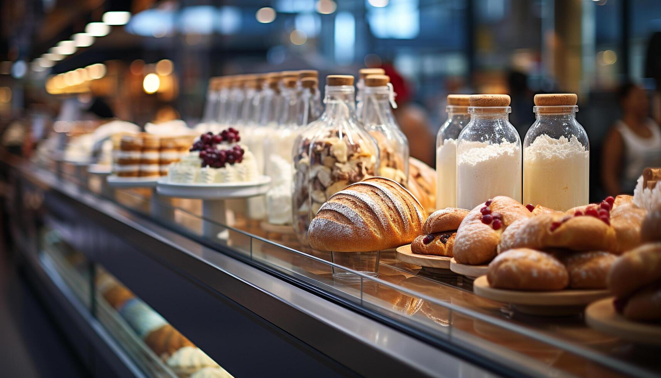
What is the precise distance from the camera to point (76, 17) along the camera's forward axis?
6.12 metres

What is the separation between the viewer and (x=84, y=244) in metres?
3.26

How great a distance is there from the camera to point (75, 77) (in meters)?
17.8

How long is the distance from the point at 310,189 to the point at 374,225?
368mm

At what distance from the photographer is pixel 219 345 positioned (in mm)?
1584

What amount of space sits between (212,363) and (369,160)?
0.81 m

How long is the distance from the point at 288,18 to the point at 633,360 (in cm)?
1141

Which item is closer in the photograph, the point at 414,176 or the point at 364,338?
the point at 364,338

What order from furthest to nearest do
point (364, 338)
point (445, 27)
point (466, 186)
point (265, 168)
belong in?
point (445, 27), point (265, 168), point (466, 186), point (364, 338)

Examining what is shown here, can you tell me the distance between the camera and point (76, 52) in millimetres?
9492

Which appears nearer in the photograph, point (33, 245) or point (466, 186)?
point (466, 186)

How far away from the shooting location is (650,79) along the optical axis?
212 inches

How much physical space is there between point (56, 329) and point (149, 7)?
228 cm

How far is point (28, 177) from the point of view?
5152 mm

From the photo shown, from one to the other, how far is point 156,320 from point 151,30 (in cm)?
831

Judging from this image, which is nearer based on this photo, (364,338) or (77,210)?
(364,338)

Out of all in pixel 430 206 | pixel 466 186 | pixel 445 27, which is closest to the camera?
pixel 466 186

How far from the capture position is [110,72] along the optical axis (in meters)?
16.2

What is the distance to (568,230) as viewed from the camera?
92cm

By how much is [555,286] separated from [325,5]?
11326mm

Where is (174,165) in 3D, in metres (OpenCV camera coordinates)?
(-0.52, -0.08, 2.05)

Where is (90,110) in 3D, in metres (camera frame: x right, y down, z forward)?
(-2.74, -0.90, 7.05)

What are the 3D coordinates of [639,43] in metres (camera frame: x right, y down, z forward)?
(2.79, -1.32, 5.57)
